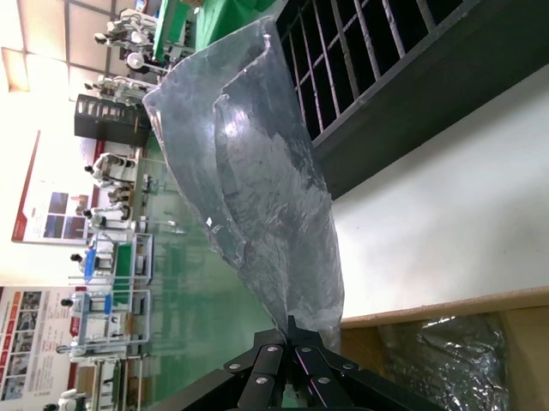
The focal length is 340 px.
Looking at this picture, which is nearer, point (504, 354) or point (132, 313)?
point (504, 354)

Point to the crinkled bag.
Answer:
(258, 172)

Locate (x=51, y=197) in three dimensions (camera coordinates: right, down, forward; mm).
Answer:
(-4425, -131, 6669)

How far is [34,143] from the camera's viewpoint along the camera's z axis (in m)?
6.802

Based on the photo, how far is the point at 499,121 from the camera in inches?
15.59

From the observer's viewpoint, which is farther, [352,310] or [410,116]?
[352,310]

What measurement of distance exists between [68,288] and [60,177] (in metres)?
2.247

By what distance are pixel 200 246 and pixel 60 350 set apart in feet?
12.866

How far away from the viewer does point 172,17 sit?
4343mm

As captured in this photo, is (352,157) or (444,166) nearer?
(444,166)

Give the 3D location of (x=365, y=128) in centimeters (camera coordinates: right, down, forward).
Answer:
(12.3, -9.9, 44.2)

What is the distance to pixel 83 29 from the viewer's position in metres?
6.101

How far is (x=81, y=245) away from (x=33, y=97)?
332.9 cm

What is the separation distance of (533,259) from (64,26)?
7.649 m

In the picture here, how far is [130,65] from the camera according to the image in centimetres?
602.3

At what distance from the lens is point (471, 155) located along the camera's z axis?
0.422 m

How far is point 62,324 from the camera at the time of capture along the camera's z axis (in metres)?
6.096

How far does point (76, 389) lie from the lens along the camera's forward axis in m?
5.510
